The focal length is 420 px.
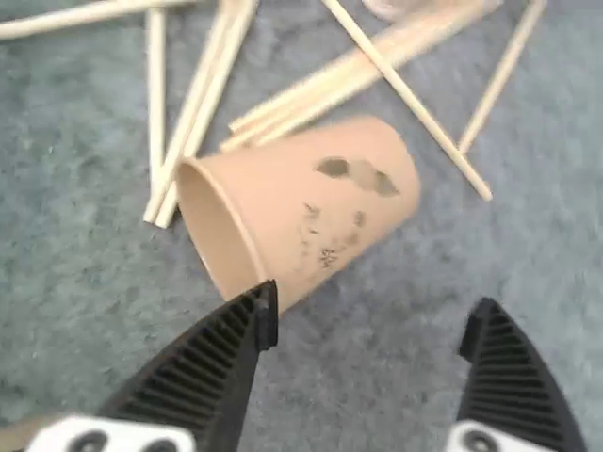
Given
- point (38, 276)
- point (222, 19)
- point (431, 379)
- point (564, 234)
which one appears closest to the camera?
point (38, 276)

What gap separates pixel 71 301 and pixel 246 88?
0.127m

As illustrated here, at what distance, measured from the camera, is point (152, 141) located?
19.3 cm

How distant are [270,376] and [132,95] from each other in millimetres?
148

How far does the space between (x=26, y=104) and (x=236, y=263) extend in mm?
111

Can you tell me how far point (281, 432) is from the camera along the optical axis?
21.1 cm

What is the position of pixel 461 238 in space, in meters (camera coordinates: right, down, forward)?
(0.088, 0.007, 0.250)

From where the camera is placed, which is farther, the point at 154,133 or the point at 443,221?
the point at 443,221

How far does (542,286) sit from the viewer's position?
0.877 feet

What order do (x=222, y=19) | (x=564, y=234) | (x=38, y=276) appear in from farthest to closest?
(x=564, y=234), (x=222, y=19), (x=38, y=276)

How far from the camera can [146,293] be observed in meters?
0.193

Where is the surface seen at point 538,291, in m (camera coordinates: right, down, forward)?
(0.142, 0.041, 0.266)

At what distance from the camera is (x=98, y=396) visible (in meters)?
0.186

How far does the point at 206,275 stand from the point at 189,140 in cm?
6.4

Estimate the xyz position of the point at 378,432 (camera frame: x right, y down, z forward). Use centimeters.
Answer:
(3.6, 11.0, 22.8)

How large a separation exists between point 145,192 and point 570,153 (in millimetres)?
262

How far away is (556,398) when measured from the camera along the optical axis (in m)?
0.085

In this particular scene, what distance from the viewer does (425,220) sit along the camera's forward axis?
244mm

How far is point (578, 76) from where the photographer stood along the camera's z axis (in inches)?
11.25

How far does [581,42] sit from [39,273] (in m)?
0.350

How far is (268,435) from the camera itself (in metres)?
0.209

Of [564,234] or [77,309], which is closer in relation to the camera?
[77,309]

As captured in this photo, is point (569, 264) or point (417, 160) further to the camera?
point (569, 264)
